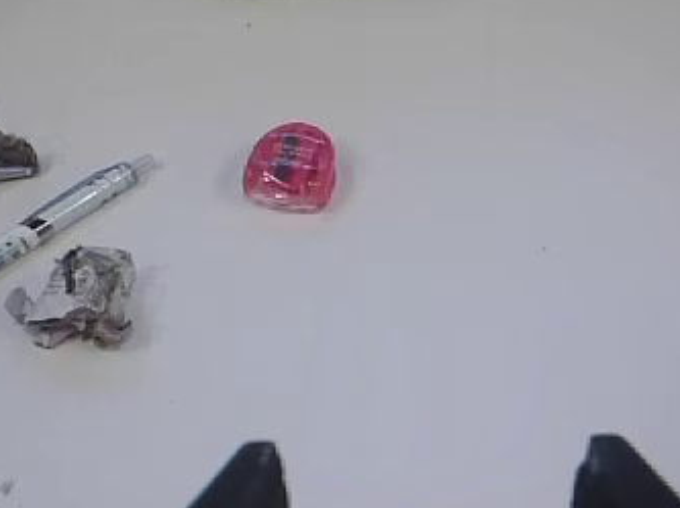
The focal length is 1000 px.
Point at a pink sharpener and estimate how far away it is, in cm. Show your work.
Position in the image: (293, 168)
Edges: (244, 168), (335, 168)
Apparent span = 335 - 244 = 91 px
Physical span ≈ 3.9 cm
Depth = focal length * physical span / apparent span = 1000 * 3.9 / 91 = 42.9 cm
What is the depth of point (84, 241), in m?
0.421
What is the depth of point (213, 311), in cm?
40.0
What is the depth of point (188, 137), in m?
0.460
